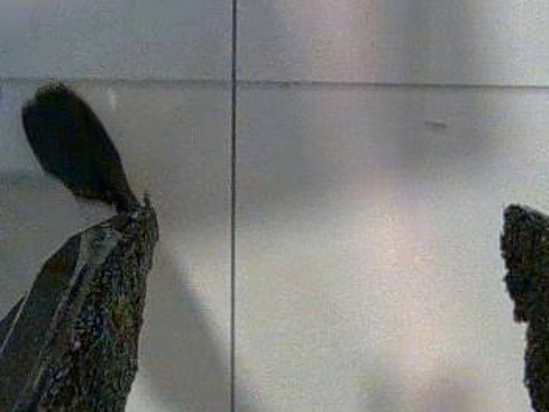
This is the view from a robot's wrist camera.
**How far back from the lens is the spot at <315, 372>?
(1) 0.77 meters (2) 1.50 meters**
(1)

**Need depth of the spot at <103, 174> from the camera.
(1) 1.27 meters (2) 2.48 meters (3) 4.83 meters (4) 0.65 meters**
(4)

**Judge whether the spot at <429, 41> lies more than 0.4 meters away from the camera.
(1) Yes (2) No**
(1)

